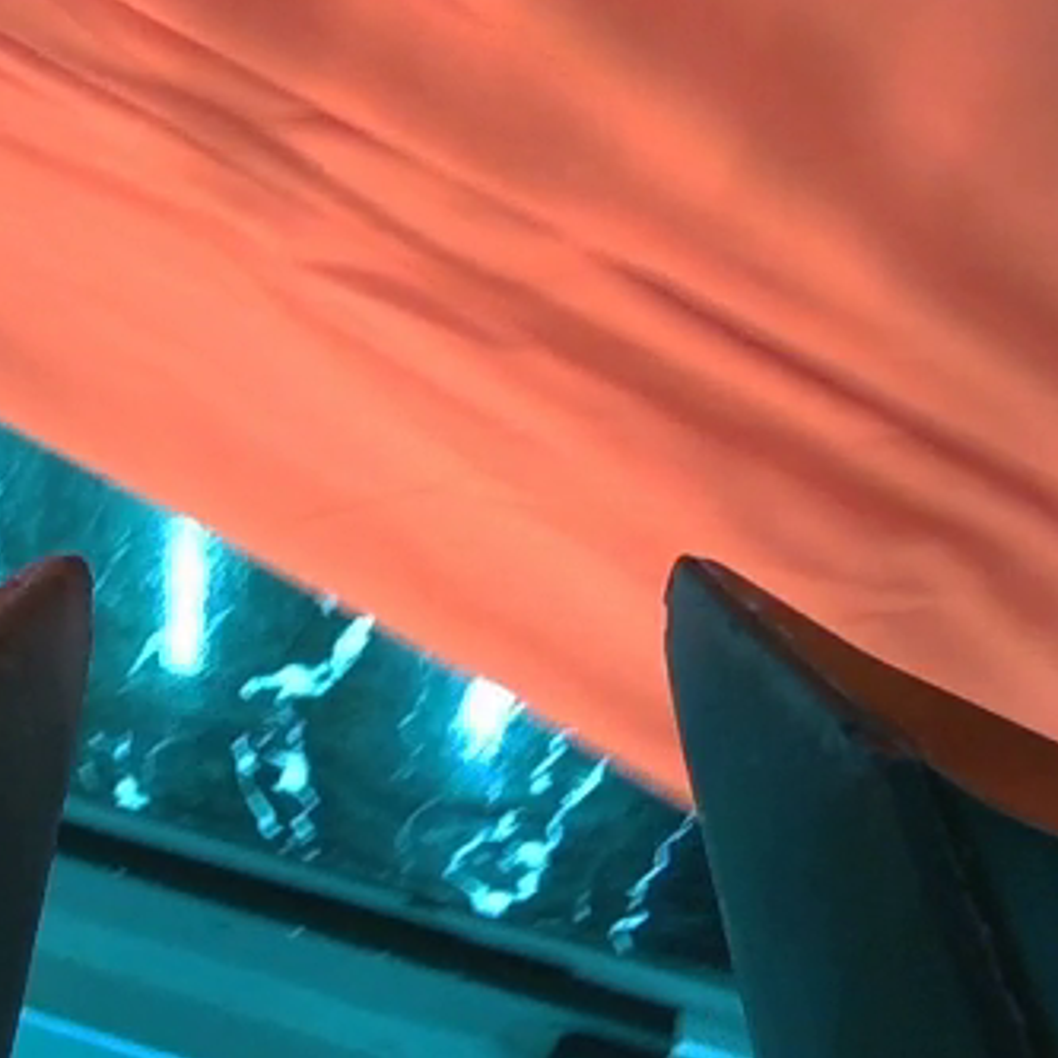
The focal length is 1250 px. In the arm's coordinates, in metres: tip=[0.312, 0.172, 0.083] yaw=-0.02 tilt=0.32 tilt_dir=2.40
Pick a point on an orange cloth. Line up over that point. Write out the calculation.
Orange cloth: at (525, 125)
Going straight down, the gripper lands at: (486, 271)
Error right in the image: about 0.005 m
Error up in the image: about 0.028 m
Image right, in the arm's axes = (cos(yaw), sin(yaw)) = (cos(-0.02), sin(-0.02)) = (1.000, -0.020)
Image up, in the arm's axes = (-sin(yaw), cos(yaw)) = (0.020, 1.000)
Move = error right * image right + error up * image up = 0.005 * (1.000, -0.020) + 0.028 * (0.020, 1.000) = (0.006, 0.028) m
Goal = tip + move = (0.312, 0.172) + (0.006, 0.028) = (0.318, 0.200) m
Distance to move = sqrt(0.006^2 + 0.028^2) = 0.029 m
Lined up before moving (within 0.02 m)? 0.029 >= 0.02, so no
